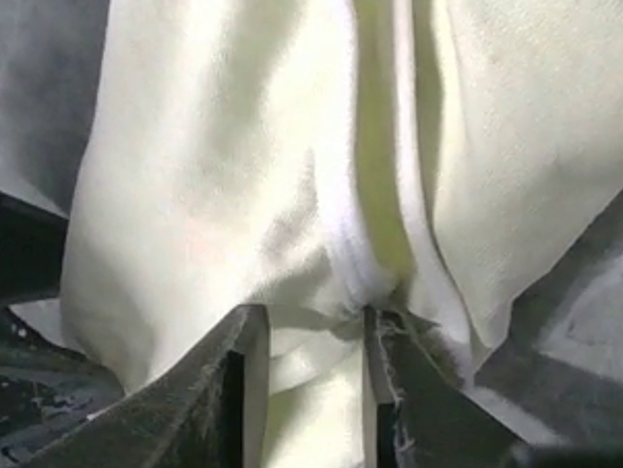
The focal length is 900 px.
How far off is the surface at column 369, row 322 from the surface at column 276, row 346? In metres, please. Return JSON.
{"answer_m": 0.026}
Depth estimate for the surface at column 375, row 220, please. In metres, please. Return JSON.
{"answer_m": 0.129}
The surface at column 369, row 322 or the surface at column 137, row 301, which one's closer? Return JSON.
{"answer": "surface at column 369, row 322"}
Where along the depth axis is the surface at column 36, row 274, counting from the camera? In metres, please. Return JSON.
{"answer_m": 0.222}
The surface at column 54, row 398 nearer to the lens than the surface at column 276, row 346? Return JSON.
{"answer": false}
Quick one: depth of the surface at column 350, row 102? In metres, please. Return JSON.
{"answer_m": 0.120}
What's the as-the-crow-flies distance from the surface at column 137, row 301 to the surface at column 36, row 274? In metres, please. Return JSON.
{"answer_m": 0.048}
